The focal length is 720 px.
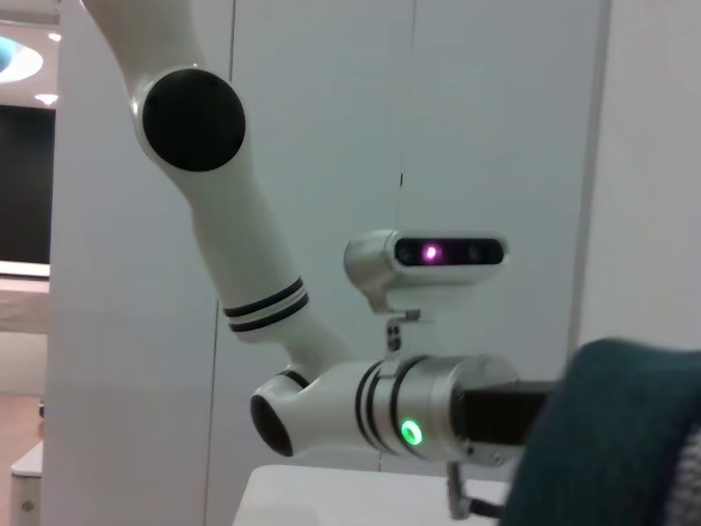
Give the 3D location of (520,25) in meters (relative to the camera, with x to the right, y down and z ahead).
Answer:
(0.271, -0.379, 1.165)

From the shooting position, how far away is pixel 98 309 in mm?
1440

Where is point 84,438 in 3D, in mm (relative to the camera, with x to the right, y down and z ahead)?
(-546, 359, 1499)

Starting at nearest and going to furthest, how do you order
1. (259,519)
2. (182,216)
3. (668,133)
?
(259,519)
(668,133)
(182,216)

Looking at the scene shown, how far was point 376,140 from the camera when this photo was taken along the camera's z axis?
3.957 feet

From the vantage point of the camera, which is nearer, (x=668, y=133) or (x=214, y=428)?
(x=668, y=133)

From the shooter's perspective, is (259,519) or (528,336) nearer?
(259,519)

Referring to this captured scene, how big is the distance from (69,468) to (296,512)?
1.074 meters

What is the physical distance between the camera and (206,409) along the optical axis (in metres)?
1.435

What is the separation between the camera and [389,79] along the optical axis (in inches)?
46.97

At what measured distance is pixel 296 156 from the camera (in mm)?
1222

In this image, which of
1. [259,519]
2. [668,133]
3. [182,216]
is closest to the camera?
[259,519]

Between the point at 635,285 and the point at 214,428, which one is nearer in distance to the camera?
the point at 635,285

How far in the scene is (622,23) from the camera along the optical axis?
113.2 centimetres

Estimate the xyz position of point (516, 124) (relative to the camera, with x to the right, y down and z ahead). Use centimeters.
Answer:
(27.0, -22.5, 118.1)

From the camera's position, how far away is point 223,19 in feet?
3.990

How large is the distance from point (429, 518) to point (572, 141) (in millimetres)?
751

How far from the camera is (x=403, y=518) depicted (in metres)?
0.621

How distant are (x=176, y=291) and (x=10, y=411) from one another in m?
2.425

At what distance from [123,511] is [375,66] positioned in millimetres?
1031

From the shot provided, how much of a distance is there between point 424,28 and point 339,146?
23.3 cm

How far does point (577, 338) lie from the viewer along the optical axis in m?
1.216

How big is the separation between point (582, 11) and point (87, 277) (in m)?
1.016
